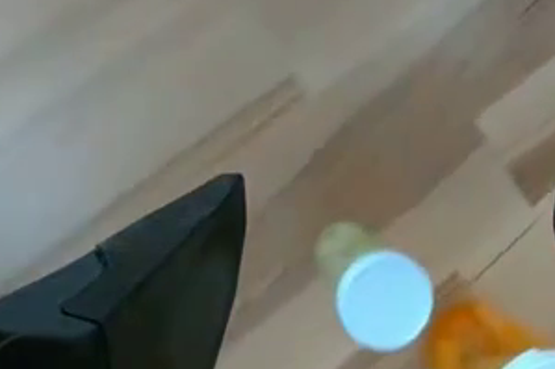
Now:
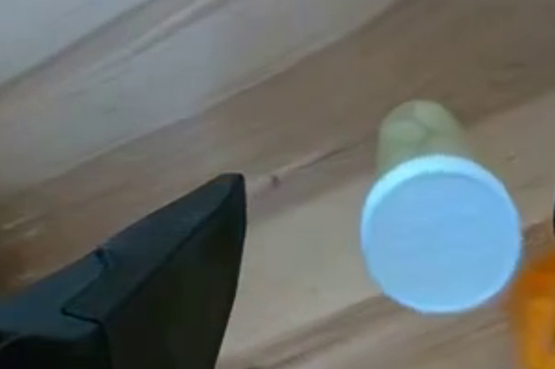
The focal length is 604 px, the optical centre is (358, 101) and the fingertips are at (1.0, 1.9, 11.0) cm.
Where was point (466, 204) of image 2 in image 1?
[396, 278]
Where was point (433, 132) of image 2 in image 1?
[353, 242]
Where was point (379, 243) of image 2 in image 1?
[351, 312]
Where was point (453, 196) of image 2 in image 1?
[388, 274]
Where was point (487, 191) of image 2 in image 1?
[407, 267]
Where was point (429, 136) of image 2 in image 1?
[351, 245]
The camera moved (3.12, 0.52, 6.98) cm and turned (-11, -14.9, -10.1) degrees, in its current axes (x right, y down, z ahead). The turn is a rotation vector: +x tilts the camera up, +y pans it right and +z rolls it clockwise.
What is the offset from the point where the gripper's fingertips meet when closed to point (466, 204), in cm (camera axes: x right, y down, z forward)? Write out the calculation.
In image 1: (396, 278)
Lens distortion: small
Without the rotation = (396, 278) rotated by (11, 14.9, 10.1) degrees = (533, 180)
Shift in x = 533 − 466 = 67 px
Pixels from centre = 533 − 358 = 175 px
Depth = (focal length × move right − pixels from centre × move ahead) ÷ shift = (604 × 3.12 − 175 × 6.98) ÷ 67 = (1884.48 − 1221.5) ÷ 67 = 662.98 ÷ 67 = 9.9 cm
Right of the camera = (x − centre x) × depth ÷ focal length = (466 − 358) × 9.9 ÷ 604 = 1.8 cm
Down from the camera = (y − centre y) × depth ÷ focal length = (204 − 101) × 9.9 ÷ 604 = 1.7 cm
From the fingertips = (right, down, depth) − fingertips = (1.8, 1.7, 9.9) − (1.0, 1.9, 11.0) = (0.8, -0.2, -1.1) cm
If I closed now, would that point be between the fingertips? yes
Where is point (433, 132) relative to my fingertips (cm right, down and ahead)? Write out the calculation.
In image 1: (353, 242)
Lens distortion: small
Without the rotation = (353, 242) rotated by (11, 14.9, 10.1) degrees = (496, 137)
Shift in x = 496 − 433 = 63 px
Pixels from centre = 496 − 358 = 138 px
Depth = (focal length × move right − pixels from centre × move ahead) ÷ shift = (604 × 3.12 − 138 × 6.98) ÷ 63 = (1884.48 − 963.24) ÷ 63 = 921.24 ÷ 63 = 14.6 cm
Right of the camera = (x − centre x) × depth ÷ focal length = (433 − 358) × 14.6 ÷ 604 = 1.8 cm
Down from the camera = (y − centre y) × depth ÷ focal length = (132 − 101) × 14.6 ÷ 604 = 0.7 cm
From the fingertips = (right, down, depth) − fingertips = (1.8, 0.7, 14.6) − (1.0, 1.9, 11.0) = (0.8, -1.2, 3.6) cm
If I closed now, would that point be between the fingertips? no
